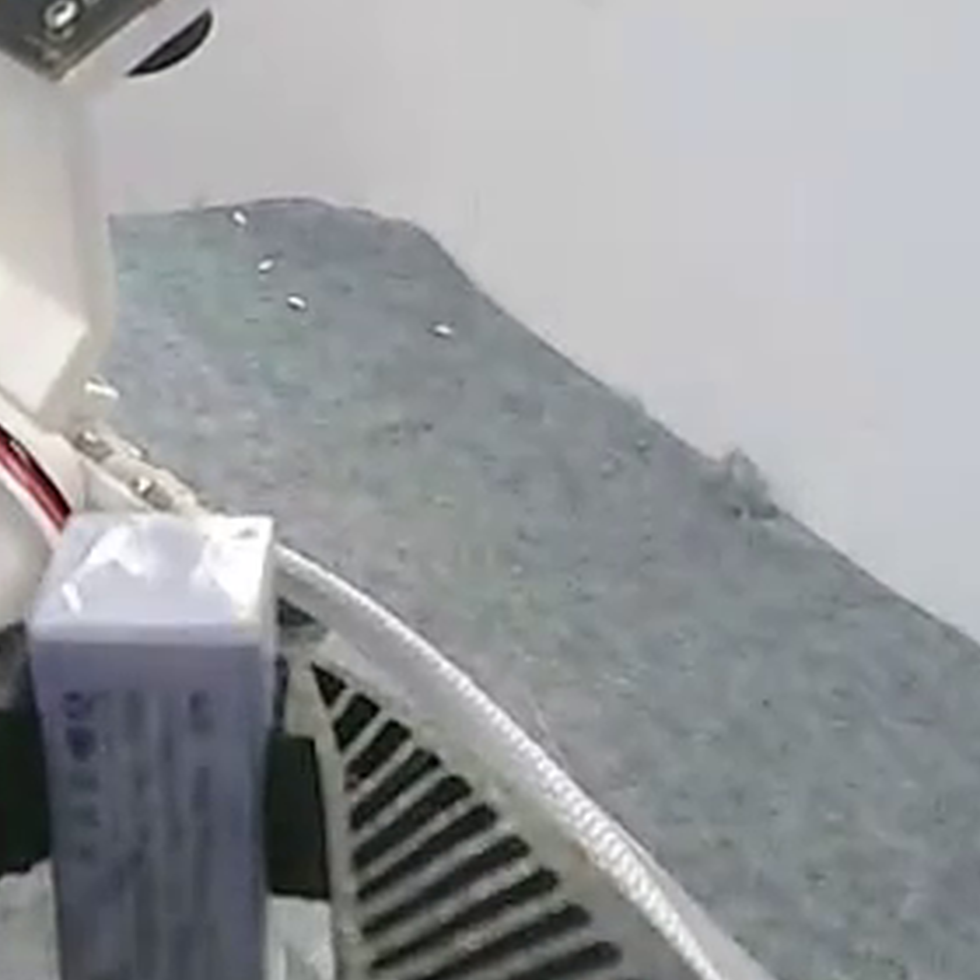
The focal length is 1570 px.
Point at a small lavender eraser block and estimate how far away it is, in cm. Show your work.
Position in the image: (155, 883)
Edge pixels: (49, 855), (262, 853)
Apparent size = √((262 - 49)² + (855 - 853)²) = 213 px
Actual size ≈ 1.6 cm
Depth = focal length × actual size / apparent size = 1570 × 1.6 / 213 = 11.8 cm
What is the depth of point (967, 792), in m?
0.462
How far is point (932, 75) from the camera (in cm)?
53.0
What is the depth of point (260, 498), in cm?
52.2
